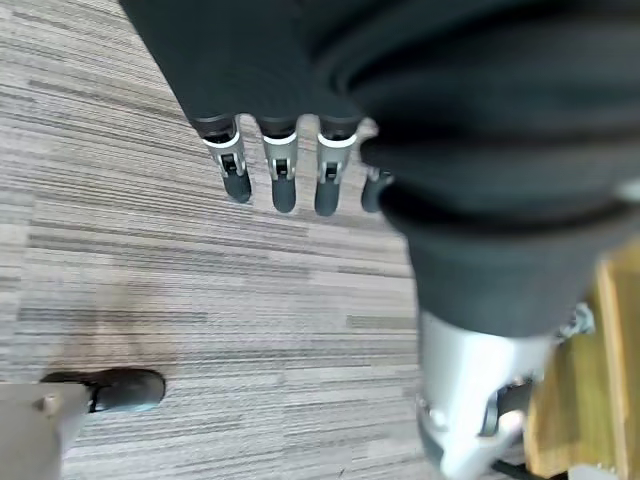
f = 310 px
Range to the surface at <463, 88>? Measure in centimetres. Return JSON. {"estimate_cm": 4.3}
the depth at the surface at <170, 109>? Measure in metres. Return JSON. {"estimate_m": 0.566}
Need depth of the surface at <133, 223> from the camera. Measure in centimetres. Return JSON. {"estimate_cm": 52.4}
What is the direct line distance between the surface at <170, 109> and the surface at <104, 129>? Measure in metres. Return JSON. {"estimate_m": 0.114}
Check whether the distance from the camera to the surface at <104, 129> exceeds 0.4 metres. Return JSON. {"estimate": true}
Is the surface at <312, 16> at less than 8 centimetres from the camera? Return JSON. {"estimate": true}
